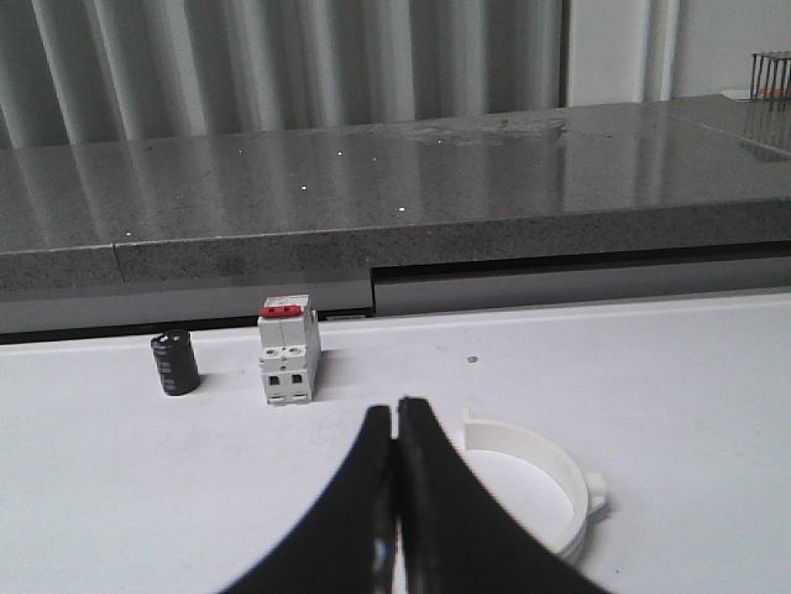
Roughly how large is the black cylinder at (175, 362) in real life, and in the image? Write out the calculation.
Actual span ~ 5.3 cm
Edges: (168, 330), (183, 394)
Span in pixels = sqrt((183 - 168)**2 + (394 - 330)**2) = 66 px
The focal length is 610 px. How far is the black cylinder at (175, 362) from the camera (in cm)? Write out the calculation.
Distance = focal length * actual span / span in pixels = 610 * 5.3 / 66 = 49.0 cm
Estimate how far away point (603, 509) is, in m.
0.355
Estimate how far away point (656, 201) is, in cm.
55.7
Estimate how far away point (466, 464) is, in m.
0.087
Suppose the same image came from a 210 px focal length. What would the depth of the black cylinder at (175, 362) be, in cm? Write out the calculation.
Distance = focal length * actual span / span in pixels = 210 * 5.3 / 66 = 16.9 cm
